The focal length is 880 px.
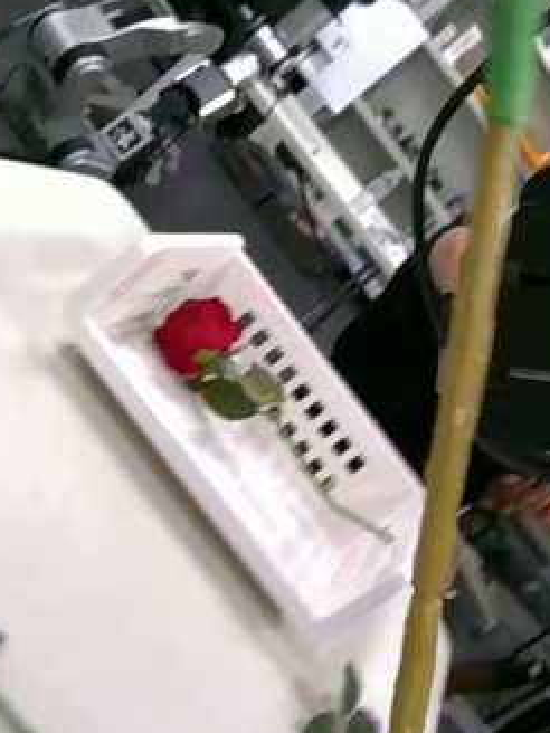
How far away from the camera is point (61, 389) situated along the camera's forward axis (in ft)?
2.353

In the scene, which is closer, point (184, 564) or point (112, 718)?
point (112, 718)

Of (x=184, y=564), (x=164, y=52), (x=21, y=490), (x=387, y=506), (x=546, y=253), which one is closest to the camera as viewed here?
(x=546, y=253)

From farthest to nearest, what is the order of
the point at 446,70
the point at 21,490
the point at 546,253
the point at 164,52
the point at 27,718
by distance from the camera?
the point at 446,70
the point at 164,52
the point at 21,490
the point at 27,718
the point at 546,253

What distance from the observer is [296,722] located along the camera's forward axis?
67.7 cm

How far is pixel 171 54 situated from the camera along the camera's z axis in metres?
2.263

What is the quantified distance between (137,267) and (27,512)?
0.242 metres

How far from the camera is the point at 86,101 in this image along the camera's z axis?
222.3 cm

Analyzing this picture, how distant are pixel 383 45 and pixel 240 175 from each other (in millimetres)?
2374

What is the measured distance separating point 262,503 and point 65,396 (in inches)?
9.47

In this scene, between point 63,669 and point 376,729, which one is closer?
point 63,669

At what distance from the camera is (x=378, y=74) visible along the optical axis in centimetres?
302.5

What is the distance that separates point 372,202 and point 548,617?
92.06 inches

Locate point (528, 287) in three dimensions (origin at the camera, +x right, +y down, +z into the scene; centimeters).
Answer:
(6.6, -2.1, 22.4)

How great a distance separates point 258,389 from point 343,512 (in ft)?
0.624

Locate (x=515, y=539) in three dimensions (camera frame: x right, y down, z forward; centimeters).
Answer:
(114.4, 82.6, 408.7)

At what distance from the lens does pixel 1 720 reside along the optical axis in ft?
1.520

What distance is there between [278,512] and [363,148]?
214.26 inches

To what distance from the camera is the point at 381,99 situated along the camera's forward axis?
19.482ft

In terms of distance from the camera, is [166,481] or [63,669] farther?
[166,481]

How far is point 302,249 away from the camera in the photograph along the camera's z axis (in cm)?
522.4

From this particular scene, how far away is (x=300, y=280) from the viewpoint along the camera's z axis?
499.2cm

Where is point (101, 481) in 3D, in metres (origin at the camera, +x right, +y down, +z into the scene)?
(-0.130, 0.087, 0.679)
